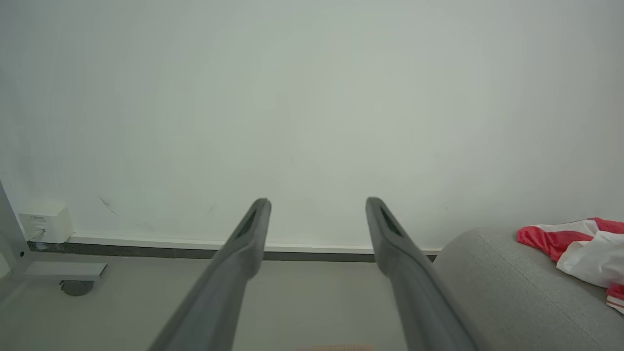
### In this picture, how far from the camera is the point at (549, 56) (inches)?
About 24.3 in from the camera.

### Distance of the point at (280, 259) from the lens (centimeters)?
The depth is 80.2 cm.

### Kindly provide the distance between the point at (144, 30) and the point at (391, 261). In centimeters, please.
About 63.1 cm apart.

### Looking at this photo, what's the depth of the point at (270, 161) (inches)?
Close to 25.0 in.

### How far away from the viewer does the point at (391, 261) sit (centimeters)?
That's 8.1 cm.

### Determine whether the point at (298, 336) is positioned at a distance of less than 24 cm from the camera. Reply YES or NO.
NO

